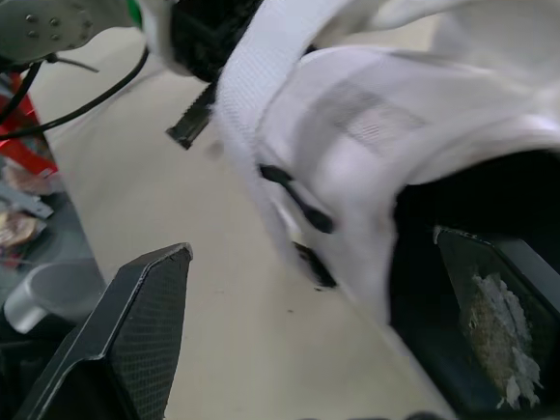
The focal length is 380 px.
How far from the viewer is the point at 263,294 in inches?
6.68

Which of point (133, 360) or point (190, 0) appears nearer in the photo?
point (133, 360)

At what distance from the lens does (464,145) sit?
99 mm

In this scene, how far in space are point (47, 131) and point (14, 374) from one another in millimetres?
196

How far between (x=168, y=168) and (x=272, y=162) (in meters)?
0.133

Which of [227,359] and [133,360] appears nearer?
[133,360]

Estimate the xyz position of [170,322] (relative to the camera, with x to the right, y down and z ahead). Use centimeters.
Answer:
(-2.5, 2.5, 8.4)

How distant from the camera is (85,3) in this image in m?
0.206

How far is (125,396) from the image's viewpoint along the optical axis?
0.205 feet

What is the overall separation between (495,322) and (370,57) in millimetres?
92

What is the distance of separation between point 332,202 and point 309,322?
65 millimetres

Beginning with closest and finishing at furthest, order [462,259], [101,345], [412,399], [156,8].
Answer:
[101,345] → [462,259] → [412,399] → [156,8]

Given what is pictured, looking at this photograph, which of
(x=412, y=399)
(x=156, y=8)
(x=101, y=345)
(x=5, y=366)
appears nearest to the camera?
(x=101, y=345)

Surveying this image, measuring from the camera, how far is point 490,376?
7.6cm

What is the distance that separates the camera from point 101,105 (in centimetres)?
30.2

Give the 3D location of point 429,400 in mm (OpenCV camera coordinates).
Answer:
(50, 64, 123)

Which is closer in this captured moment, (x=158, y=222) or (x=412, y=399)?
(x=412, y=399)

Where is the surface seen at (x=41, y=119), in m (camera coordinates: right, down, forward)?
(-0.205, -0.078, 0.327)

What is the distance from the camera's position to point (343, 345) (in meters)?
0.144

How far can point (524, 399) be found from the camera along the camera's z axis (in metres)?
0.066

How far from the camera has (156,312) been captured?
0.253 ft

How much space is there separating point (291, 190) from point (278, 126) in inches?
0.95

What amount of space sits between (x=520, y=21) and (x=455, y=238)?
6.6 cm
